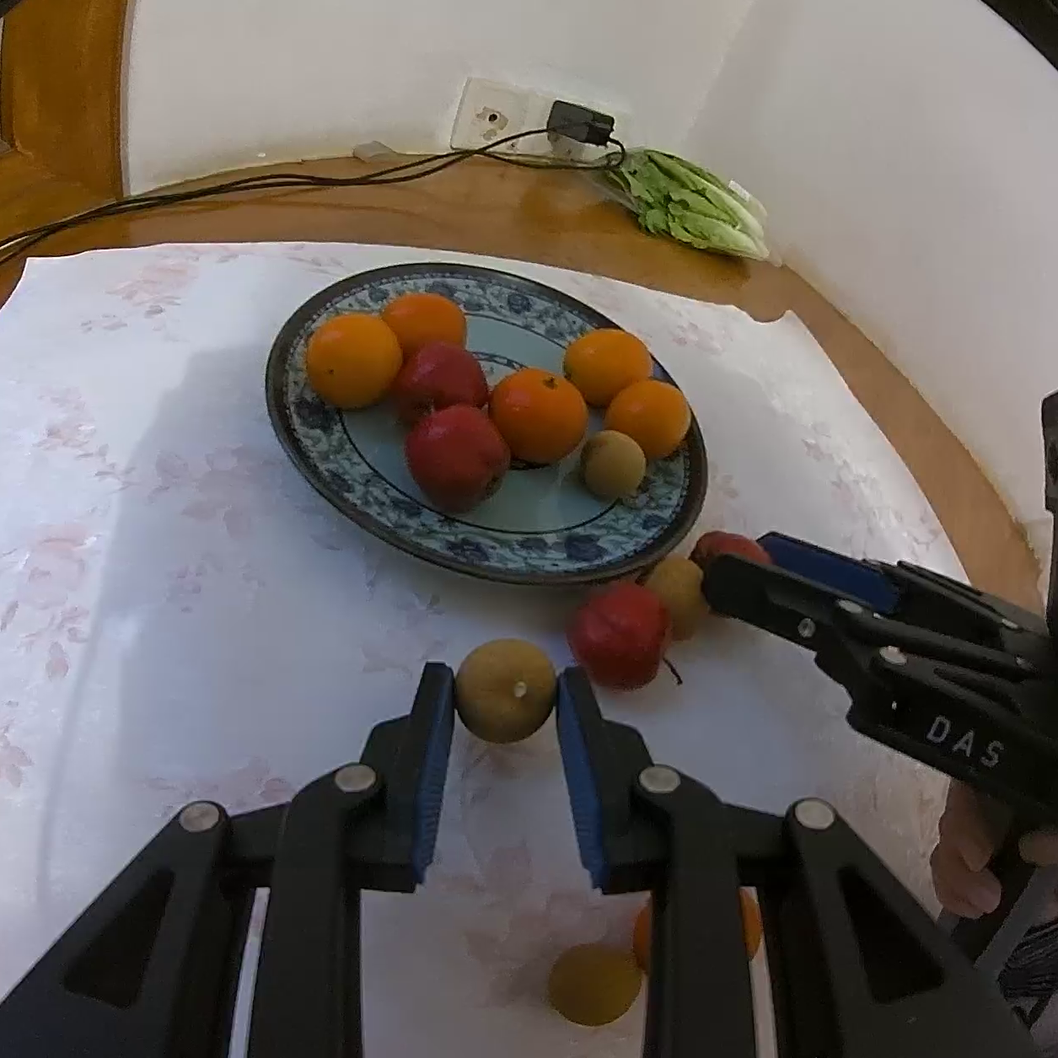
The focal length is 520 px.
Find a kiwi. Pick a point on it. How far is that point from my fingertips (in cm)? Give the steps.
Where the fingertips would meet: pixel (499, 682), depth ≈ 13.1 cm
Kiwi: pixel (504, 680), depth ≈ 11.2 cm
Forward = object depth − fingertip depth = 11.2 − 13.1 = -1.9 cm
Right of the fingertips ≈ 0.1 cm
Down from the fingertips ≈ -0.5 cm
Distance = √(forward² + right² + down²) = √((-1.9)² + 0.1² + (-0.5)²) = 2.0 cm
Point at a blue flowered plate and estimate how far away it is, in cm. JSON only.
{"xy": [542, 529], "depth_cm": 17.4}
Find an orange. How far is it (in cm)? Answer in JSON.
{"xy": [354, 357], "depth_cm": 15.7}
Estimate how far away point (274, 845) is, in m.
0.067
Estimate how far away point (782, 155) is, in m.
0.493
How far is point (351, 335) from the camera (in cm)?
15.7
